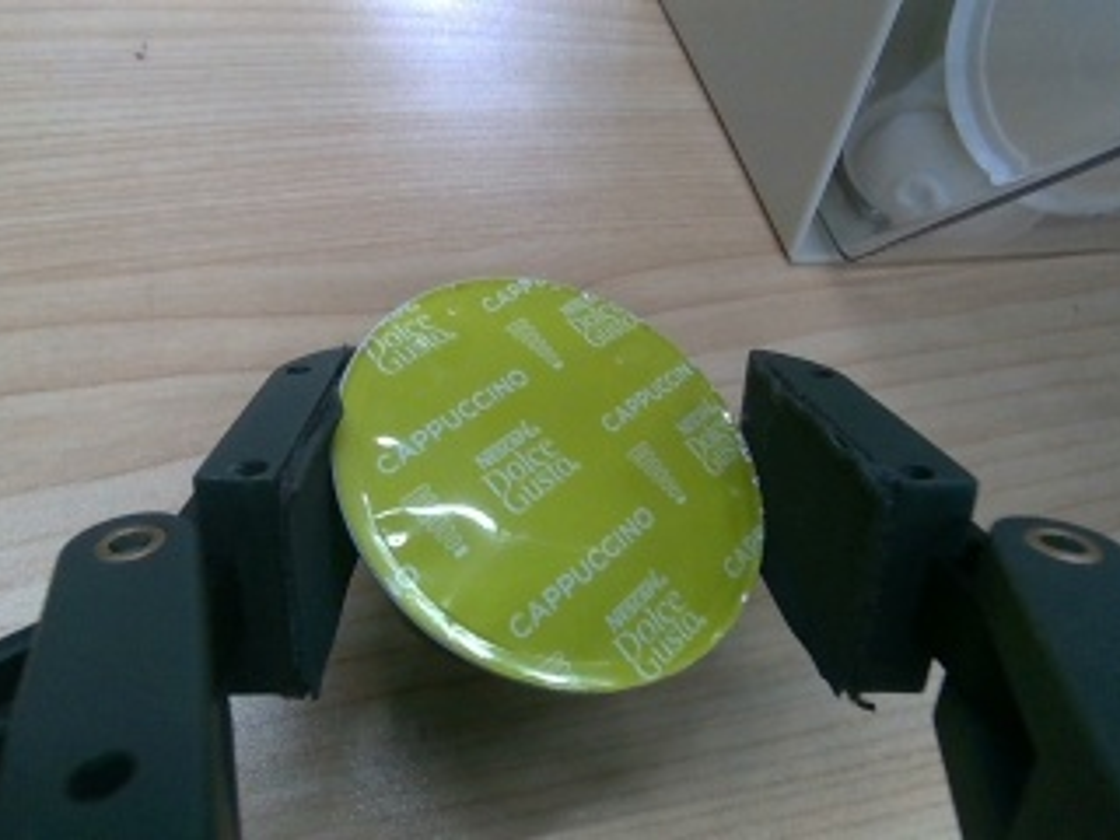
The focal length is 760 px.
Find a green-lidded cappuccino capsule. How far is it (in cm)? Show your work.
Pixel: (547, 477)
Edge pixels: (383, 323), (709, 650)
Apparent size = √((709 - 383)² + (650 - 323)²) = 462 px
Real size ≈ 4.8 cm
Depth = focal length · real size / apparent size = 760 · 4.8 / 462 = 7.9 cm
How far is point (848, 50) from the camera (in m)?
0.14
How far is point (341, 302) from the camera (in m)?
0.14
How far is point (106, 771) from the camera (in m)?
0.04
